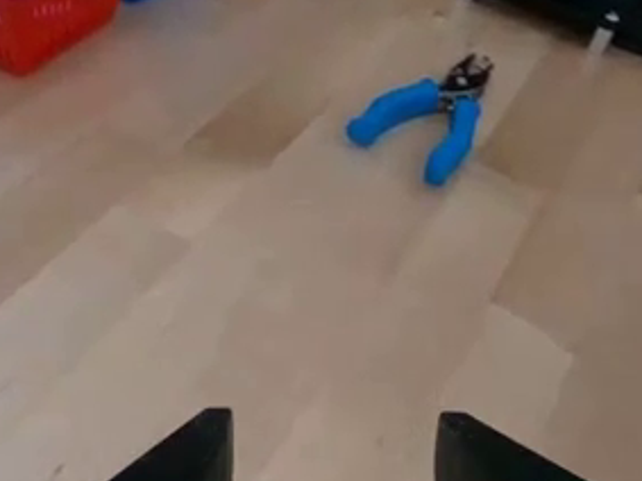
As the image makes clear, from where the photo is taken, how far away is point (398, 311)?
14.23 inches

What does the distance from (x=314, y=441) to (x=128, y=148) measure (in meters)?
0.201

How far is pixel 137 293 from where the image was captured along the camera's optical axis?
338 mm

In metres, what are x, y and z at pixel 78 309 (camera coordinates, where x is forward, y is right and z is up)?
(0.325, -0.111, -0.031)

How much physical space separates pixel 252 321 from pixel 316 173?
115mm

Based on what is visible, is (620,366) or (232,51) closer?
(620,366)

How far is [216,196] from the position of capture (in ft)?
1.292

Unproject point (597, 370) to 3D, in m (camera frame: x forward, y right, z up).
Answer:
(0.359, 0.132, -0.063)

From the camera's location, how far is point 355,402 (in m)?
0.319

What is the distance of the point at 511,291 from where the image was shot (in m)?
0.385

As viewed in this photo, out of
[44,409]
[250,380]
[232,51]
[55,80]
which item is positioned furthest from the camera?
[232,51]

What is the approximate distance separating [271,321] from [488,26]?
34.1cm

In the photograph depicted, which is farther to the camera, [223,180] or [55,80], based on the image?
[55,80]

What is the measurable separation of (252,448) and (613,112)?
0.366 meters

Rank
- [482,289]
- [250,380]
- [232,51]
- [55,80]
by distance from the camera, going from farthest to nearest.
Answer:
[232,51], [55,80], [482,289], [250,380]

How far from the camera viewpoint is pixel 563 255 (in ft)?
1.354

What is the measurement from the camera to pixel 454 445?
3.79 inches

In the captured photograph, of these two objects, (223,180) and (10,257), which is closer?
(10,257)

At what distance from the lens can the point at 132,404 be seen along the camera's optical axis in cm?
29.6

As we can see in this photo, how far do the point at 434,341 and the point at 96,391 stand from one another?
0.158 meters

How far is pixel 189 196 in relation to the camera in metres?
0.390

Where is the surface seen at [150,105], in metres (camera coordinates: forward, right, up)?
(0.438, -0.102, 0.079)

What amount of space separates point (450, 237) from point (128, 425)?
20.3 centimetres
